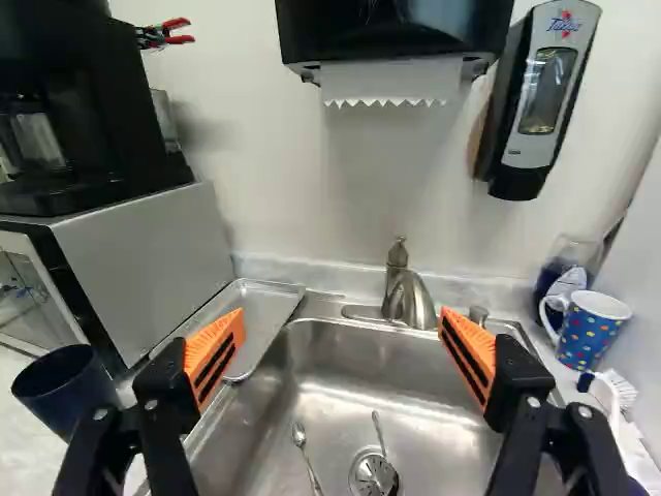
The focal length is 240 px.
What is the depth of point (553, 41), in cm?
34.2
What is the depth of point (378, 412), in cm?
59.8
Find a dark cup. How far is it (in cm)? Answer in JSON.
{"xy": [84, 384], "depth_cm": 29.5}
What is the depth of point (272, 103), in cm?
55.2
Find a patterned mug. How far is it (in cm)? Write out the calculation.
Pixel: (595, 317)
Edge pixels: (556, 347), (599, 293)
Apparent span = √((599 - 556)² + (347 - 293)²) = 69 px
True span ≈ 12.8 cm
Distance from the camera = focal length × true span / apparent span = 240 × 12.8 / 69 = 44.5 cm
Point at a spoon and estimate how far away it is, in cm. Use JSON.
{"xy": [300, 438], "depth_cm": 54.6}
